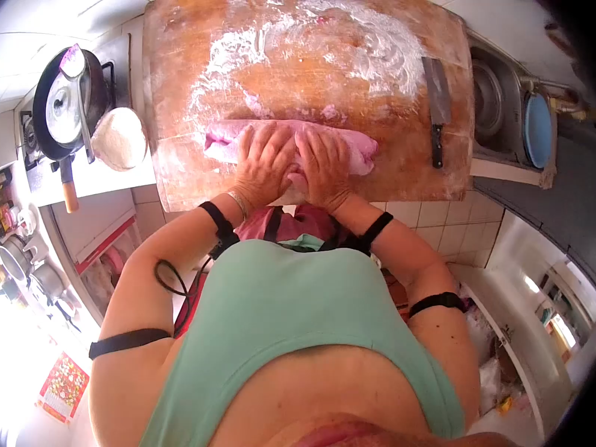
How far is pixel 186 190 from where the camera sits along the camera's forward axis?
0.494m

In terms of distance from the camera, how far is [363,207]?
0.446 m

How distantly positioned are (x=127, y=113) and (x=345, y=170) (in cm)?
50.9

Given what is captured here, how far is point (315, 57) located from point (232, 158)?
28.2 centimetres

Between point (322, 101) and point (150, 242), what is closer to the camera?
point (150, 242)

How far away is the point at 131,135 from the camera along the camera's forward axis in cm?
42.3

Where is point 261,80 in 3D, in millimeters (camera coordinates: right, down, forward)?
(-69, -299, 407)

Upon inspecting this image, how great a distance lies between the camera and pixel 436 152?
489 mm

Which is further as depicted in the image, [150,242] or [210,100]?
[210,100]

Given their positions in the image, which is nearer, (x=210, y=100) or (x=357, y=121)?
(x=210, y=100)

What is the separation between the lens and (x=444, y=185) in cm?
54.0

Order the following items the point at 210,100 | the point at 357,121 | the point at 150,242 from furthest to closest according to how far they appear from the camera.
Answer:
the point at 357,121, the point at 210,100, the point at 150,242

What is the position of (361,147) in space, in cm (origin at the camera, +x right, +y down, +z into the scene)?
(13.0, -14.9, 42.7)

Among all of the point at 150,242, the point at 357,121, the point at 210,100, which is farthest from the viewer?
the point at 357,121

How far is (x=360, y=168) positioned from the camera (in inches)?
17.50

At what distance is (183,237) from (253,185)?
0.163 m

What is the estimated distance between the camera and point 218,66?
0.380m

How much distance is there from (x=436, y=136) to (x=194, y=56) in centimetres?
59.1

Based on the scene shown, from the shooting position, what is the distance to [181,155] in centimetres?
45.9

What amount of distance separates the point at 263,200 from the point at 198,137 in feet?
0.690

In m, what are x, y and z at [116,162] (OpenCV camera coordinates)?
(-0.444, -0.156, 0.419)

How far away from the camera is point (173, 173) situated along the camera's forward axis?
18.70 inches

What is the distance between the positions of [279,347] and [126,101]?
2.148 feet
